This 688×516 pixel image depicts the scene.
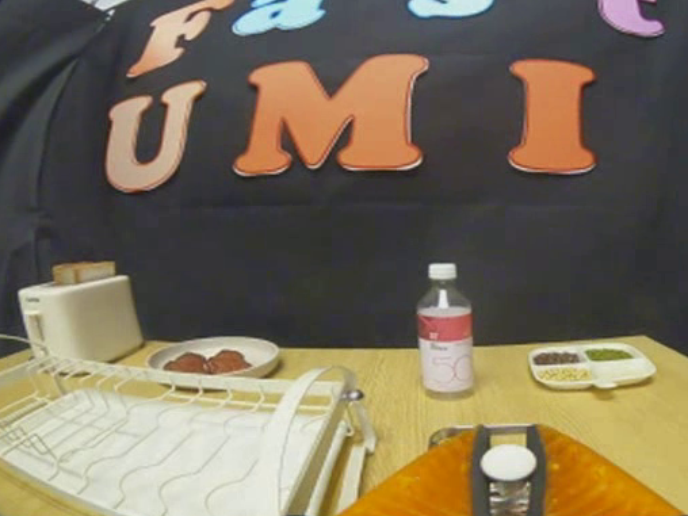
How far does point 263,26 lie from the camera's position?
75.5 cm

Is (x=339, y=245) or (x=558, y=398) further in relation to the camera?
(x=339, y=245)

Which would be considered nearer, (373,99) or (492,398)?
(492,398)

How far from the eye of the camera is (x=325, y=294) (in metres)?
0.741

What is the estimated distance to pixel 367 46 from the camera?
71.3 centimetres

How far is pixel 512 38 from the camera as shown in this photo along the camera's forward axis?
66.1 cm

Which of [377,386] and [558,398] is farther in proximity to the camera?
[377,386]

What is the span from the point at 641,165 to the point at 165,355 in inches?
33.87

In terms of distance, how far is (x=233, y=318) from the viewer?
0.780m

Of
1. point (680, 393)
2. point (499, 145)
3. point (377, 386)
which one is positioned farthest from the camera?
point (499, 145)

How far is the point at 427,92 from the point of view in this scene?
2.277 ft

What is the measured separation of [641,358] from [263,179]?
2.193 feet

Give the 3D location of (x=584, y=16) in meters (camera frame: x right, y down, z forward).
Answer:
(0.400, -0.540, 0.632)

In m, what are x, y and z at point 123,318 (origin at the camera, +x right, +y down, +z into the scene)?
(-0.395, 0.109, 0.703)

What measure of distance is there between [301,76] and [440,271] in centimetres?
49.9

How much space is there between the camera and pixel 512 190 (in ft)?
2.204

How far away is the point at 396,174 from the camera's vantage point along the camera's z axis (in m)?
0.709

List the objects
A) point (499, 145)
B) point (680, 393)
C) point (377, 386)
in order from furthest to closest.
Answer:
1. point (499, 145)
2. point (377, 386)
3. point (680, 393)

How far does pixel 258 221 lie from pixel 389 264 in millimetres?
244

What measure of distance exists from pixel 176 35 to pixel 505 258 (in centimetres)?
86.2

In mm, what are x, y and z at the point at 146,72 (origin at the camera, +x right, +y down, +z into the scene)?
(-465, -443, 816)

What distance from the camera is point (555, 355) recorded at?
535 mm

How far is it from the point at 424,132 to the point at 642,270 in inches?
18.26
